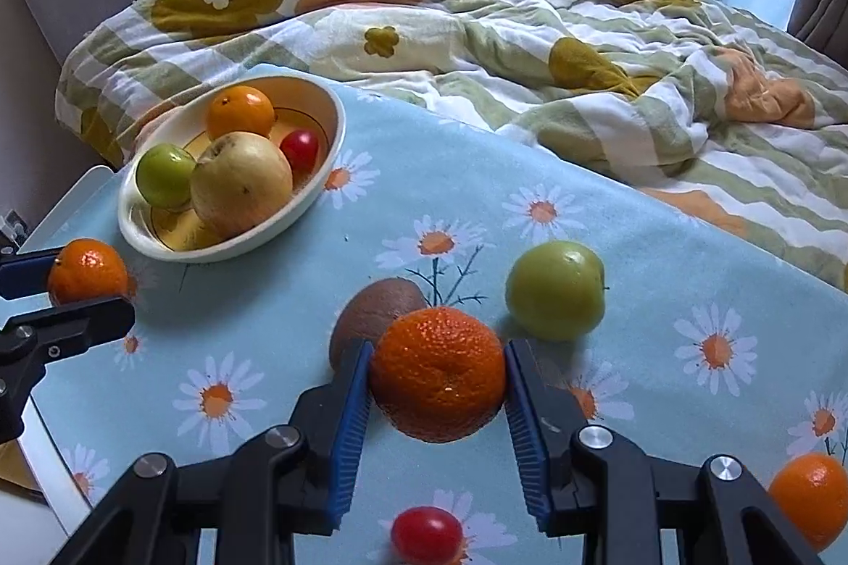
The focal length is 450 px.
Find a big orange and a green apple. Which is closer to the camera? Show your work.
Big orange: pixel (438, 362), depth ≈ 10.4 cm
Green apple: pixel (555, 287), depth ≈ 21.4 cm
Compare the depths: 10.4 < 21.4
Closer: big orange
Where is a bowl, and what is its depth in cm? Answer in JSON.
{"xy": [306, 104], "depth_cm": 36.3}
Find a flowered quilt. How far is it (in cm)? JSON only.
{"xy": [551, 45], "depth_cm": 65.5}
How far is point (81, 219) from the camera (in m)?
0.325
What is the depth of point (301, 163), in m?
0.316
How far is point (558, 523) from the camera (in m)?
0.065
